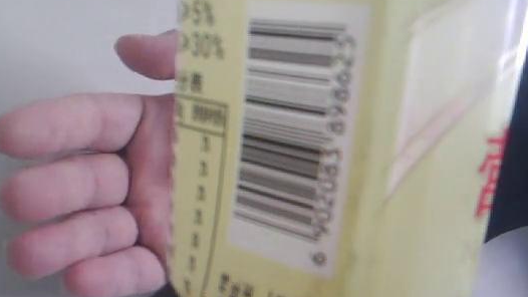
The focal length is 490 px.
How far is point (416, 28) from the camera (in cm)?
6.2
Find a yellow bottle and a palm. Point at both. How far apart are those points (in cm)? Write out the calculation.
Yellow bottle: pixel (345, 98), depth ≈ 6.6 cm
Palm: pixel (108, 190), depth ≈ 17.4 cm
Difference in the image plane ≈ 7.6 cm
Depth difference = 17.4 − 6.6 = 10.8 cm
Straight-line distance = √(difference in the image plane² + depth difference²) = √(7.6² + 10.8²) = 13.2 cm
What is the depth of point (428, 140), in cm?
6.7
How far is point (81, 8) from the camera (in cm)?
23.4
